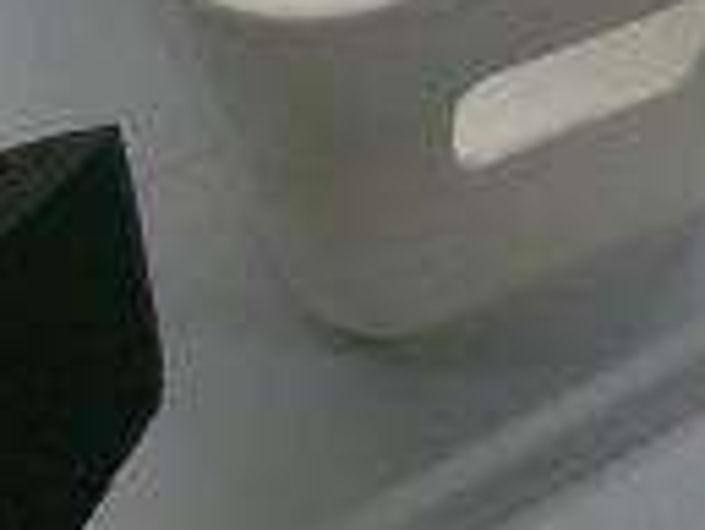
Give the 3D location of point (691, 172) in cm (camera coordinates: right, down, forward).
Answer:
(5.9, -1.6, 20.0)

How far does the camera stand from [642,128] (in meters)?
0.178

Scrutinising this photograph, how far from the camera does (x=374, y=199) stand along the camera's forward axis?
167mm

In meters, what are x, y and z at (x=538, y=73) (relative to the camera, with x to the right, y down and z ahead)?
(0.038, -0.039, 0.239)

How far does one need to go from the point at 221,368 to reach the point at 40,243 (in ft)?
0.433

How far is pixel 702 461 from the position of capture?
0.194 m

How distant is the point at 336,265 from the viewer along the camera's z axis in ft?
0.611

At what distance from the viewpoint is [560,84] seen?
23.7 cm

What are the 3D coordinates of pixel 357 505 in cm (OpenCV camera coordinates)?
(0.2, 4.0, 19.9)

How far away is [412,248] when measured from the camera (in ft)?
0.599

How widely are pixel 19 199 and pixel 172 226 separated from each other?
0.486 feet

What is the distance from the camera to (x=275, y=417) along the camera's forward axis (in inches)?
8.25

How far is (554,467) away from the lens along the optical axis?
7.78 inches

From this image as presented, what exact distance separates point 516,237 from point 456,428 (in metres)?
0.036

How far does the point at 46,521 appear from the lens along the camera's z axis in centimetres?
8.6
